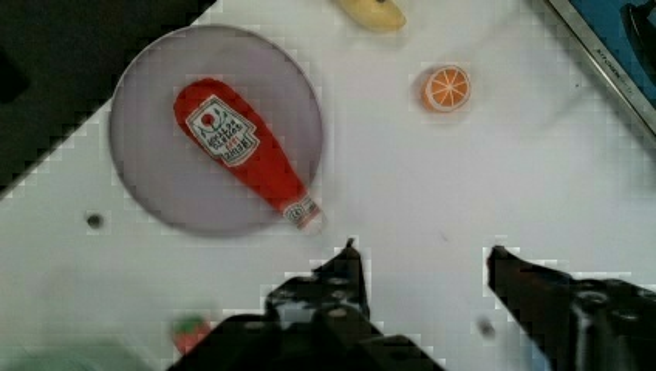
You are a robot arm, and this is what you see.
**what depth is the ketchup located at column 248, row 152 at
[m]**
About 0.506 m

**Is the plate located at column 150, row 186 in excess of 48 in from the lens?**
No

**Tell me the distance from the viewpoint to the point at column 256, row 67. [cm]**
About 54.5 cm

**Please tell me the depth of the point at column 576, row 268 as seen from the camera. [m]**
About 0.573 m

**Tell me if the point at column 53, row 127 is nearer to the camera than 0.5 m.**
No

